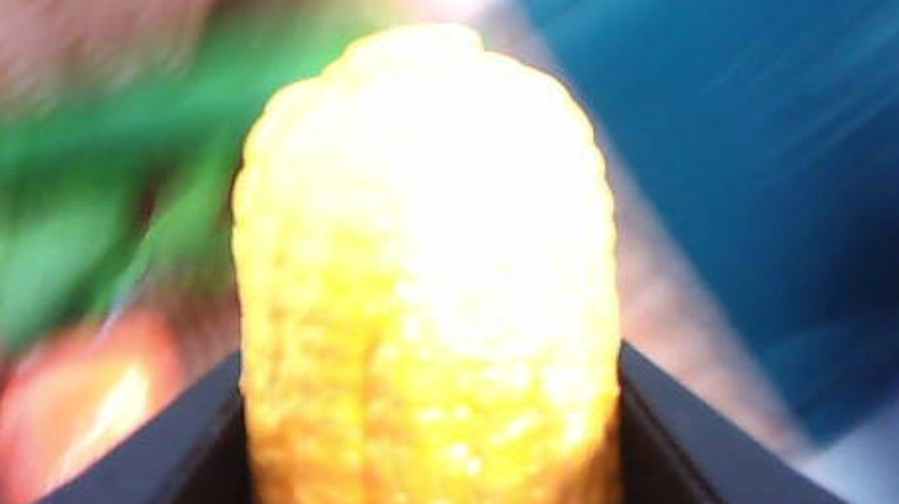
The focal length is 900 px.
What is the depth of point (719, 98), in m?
0.305
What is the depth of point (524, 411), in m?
0.088
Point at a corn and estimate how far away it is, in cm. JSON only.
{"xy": [423, 241], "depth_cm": 8.9}
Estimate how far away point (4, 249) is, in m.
0.227
